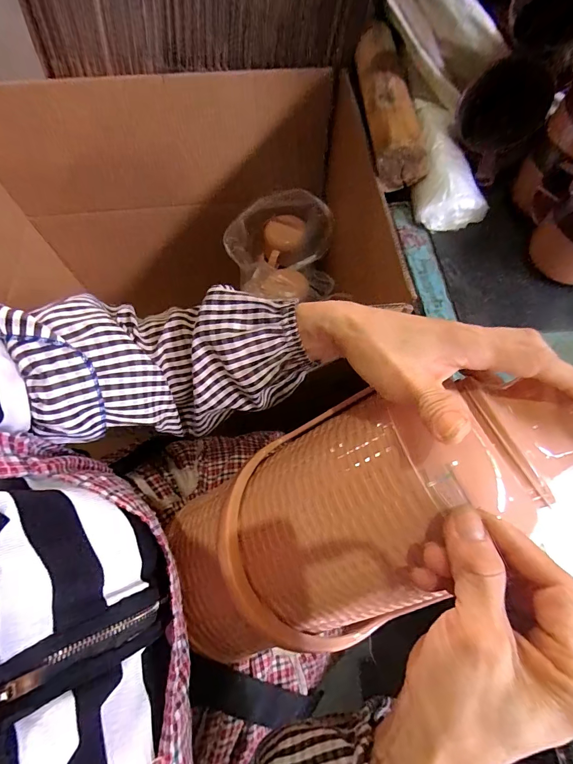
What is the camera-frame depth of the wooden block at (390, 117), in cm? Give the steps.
Edges: (373, 22), (407, 186)
True size across the view ≈ 25.2 cm
Size in the image = √((407 - 373)² + (186 - 22)²) = 167 px
Focal length ≈ 360 px
Distance = focal length × true size / size in the image = 360 × 25.2 / 167 = 54.3 cm
